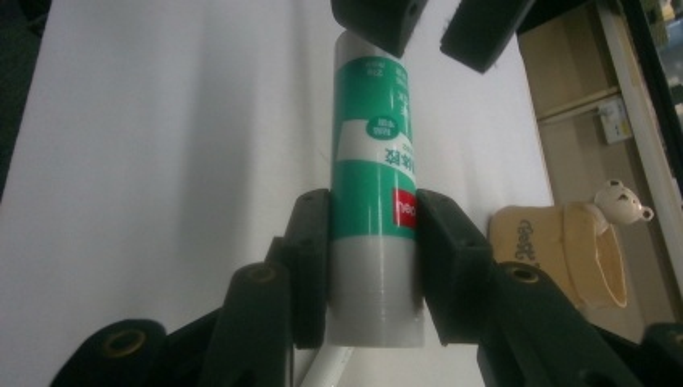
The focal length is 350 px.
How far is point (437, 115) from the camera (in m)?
0.28
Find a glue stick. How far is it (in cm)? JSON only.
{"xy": [376, 294], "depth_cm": 7.3}
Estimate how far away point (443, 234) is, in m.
0.07
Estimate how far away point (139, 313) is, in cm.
10.9
